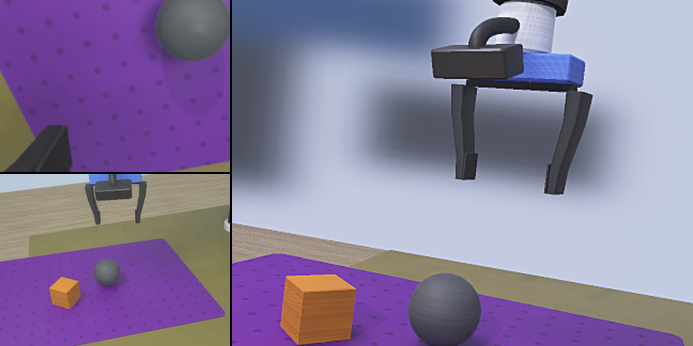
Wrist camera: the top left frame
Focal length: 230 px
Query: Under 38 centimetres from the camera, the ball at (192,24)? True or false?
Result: true
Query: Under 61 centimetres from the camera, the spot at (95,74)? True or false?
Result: true
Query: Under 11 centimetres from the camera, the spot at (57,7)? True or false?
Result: false
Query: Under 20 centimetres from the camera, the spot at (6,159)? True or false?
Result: false
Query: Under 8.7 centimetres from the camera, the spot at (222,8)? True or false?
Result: false
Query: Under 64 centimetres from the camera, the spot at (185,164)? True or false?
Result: true
